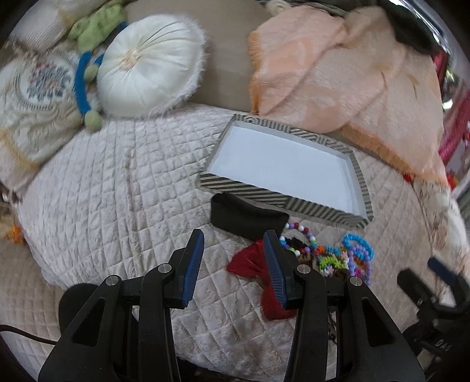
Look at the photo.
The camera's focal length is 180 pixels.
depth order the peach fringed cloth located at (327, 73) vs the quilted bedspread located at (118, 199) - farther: peach fringed cloth
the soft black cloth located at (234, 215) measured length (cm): 9.9
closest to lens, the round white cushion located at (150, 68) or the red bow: red bow
